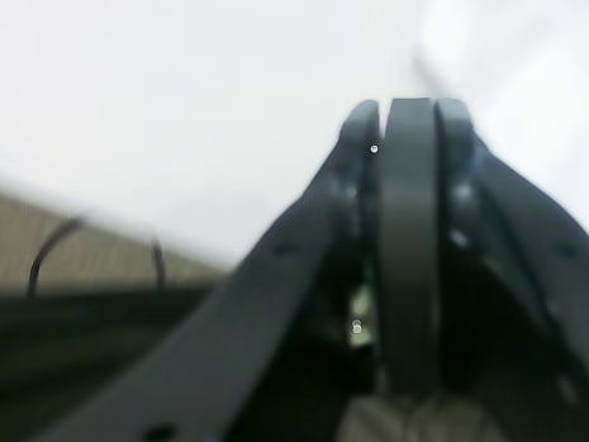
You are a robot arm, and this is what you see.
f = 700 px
Give the 3D distance separating the spot at (155, 133) and the spot at (324, 260).
(A) 60 millimetres (B) 33 millimetres (C) 111 millimetres
(C) 111 millimetres
Give the 3D distance separating the spot at (390, 227) and the spot at (585, 139).
(A) 82 millimetres (B) 149 millimetres (C) 45 millimetres (D) 25 millimetres
(A) 82 millimetres
Give the 3D distance separating the spot at (266, 195) and the spot at (53, 19).
(A) 216 millimetres (B) 71 millimetres (C) 149 millimetres (D) 103 millimetres
(B) 71 millimetres
What distance is the spot at (390, 227) from the camera at?
(A) 92 millimetres (B) 46 millimetres
(A) 92 millimetres
Which is closer: the spot at (585, 139), the spot at (266, 195)?
(A) the spot at (266, 195) (B) the spot at (585, 139)
(B) the spot at (585, 139)
Assess if the spot at (324, 260) is at a larger distance from the camera than the spot at (155, 133).
(A) No (B) Yes
(A) No
